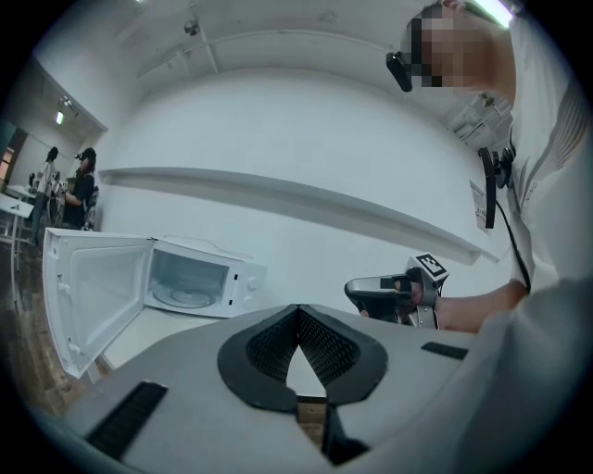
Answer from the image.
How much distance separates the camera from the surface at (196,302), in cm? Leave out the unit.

46.2

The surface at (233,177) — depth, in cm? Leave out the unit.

81.6

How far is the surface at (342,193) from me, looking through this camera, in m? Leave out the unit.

0.749

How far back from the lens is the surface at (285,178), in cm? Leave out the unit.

75.3

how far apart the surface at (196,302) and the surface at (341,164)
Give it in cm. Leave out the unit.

102.6

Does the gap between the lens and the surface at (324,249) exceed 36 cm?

yes

